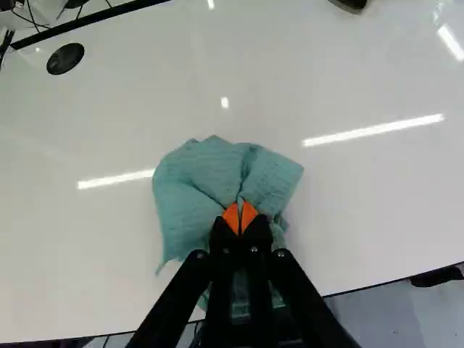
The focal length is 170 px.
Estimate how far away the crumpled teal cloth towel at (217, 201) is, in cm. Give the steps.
True size ≈ 14.0 cm
Edge pixels: (156, 205), (290, 198)
Apparent size = √((290 − 156)² + (205 − 198)²) = 134 px
Depth = focal length × true size ÷ apparent size = 170 × 14.0 ÷ 134 = 17.8 cm
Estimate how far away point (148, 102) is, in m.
0.282
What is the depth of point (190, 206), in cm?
17.4
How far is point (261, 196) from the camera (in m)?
0.175
